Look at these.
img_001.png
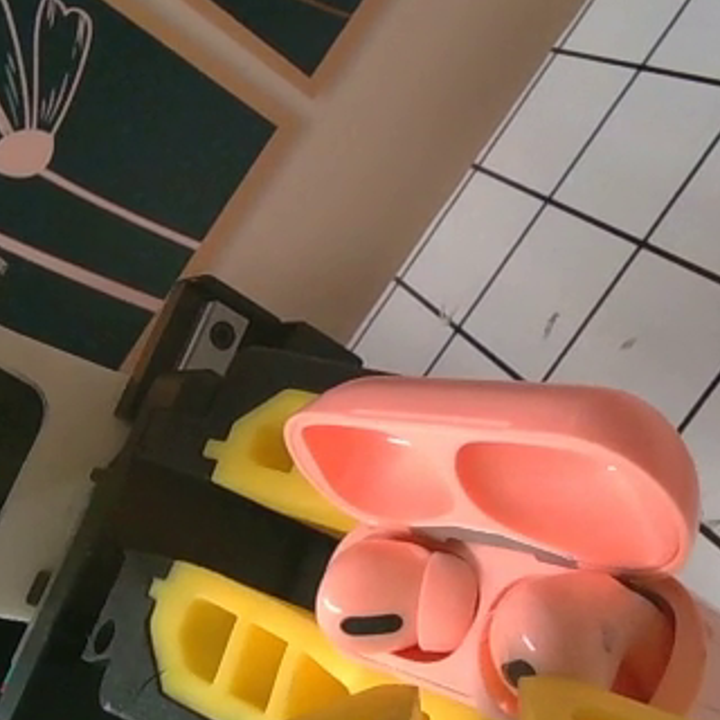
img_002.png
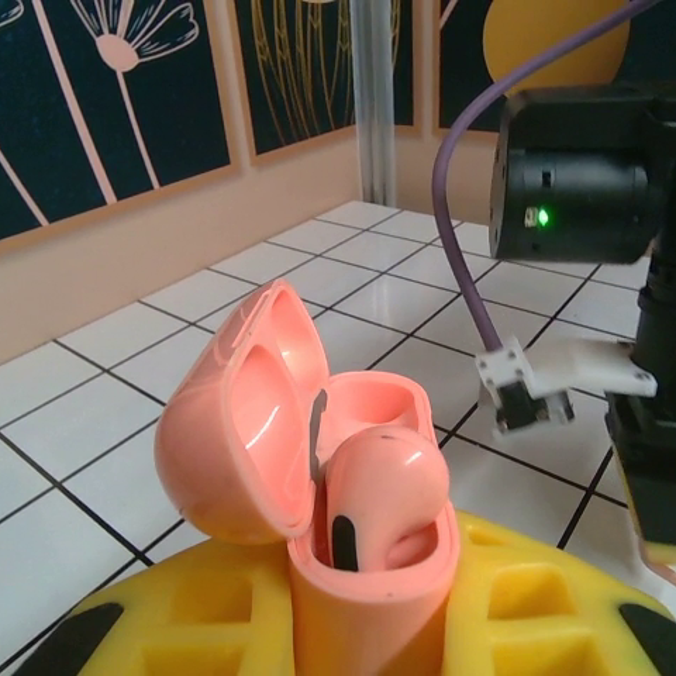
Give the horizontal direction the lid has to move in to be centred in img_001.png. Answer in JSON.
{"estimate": "left"}
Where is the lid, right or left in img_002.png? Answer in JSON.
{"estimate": "left"}
